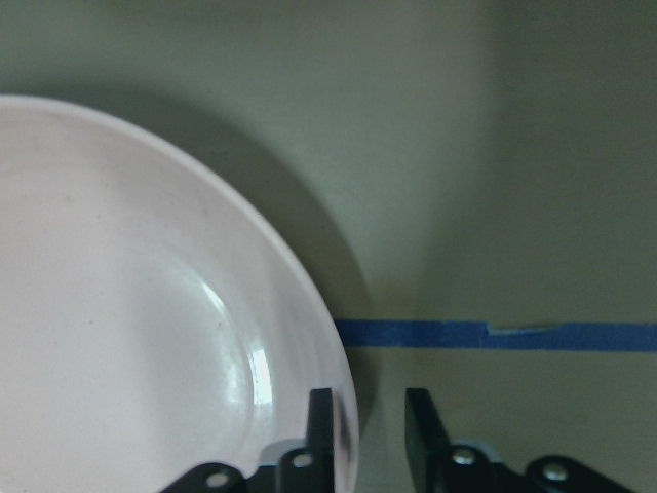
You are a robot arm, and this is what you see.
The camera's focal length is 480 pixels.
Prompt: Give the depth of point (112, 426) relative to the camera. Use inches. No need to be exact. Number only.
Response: 7

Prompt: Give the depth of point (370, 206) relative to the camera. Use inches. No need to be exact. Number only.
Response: 6

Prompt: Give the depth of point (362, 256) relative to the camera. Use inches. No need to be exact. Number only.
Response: 6

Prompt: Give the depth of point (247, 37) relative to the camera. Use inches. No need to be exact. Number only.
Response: 6

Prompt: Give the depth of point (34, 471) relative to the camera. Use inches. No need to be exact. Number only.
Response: 7

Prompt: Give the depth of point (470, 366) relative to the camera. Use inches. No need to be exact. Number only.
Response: 6

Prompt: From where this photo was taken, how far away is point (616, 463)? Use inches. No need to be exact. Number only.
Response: 6

